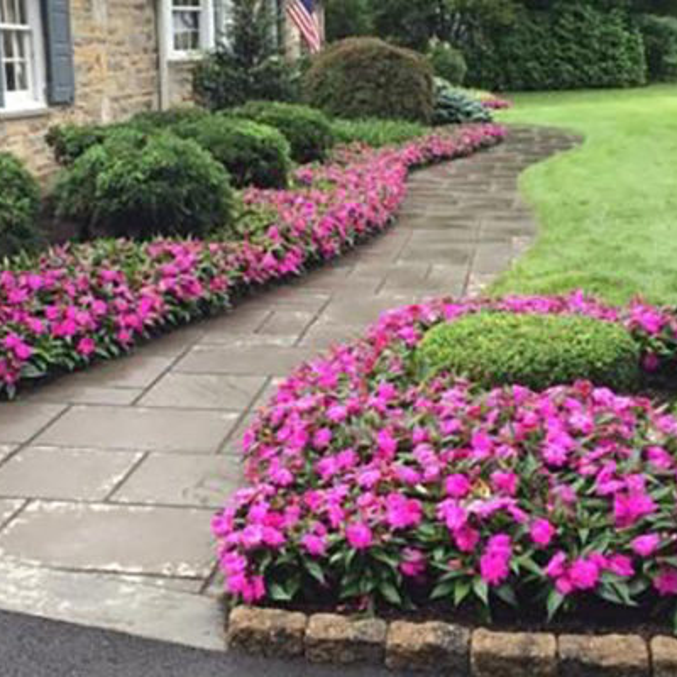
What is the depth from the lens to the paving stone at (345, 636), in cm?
277.1
